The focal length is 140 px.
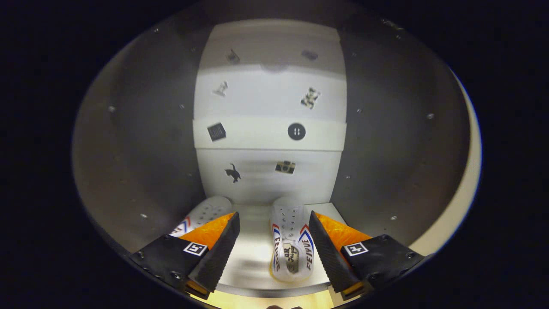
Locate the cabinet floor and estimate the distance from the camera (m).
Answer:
(248, 257), 0.185 m

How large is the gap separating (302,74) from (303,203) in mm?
361

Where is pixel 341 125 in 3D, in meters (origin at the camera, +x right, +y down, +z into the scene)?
(0.140, -0.090, 0.284)

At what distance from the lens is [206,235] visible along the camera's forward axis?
0.085 metres

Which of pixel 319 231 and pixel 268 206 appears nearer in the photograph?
pixel 319 231

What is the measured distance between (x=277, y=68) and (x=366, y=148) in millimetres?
254

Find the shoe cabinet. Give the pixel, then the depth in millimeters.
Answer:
[386,150], 167 millimeters

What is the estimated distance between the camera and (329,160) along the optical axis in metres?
0.315

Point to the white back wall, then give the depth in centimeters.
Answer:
(266, 98), 25.8 centimeters

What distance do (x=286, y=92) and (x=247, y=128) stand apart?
119 mm

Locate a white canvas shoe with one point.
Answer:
[291, 244]

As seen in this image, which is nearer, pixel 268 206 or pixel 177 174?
pixel 177 174

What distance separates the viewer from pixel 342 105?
26.9 centimetres

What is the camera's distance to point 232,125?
0.891 ft

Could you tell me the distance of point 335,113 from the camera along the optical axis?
27.5cm

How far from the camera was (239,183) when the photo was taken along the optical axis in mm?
320

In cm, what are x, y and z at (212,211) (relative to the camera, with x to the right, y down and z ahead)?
(-13.4, 11.9, 24.5)

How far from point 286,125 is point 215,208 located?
246 mm

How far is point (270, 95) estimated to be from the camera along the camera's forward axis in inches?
10.08

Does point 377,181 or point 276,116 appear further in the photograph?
point 276,116

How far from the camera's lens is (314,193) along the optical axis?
34.7cm
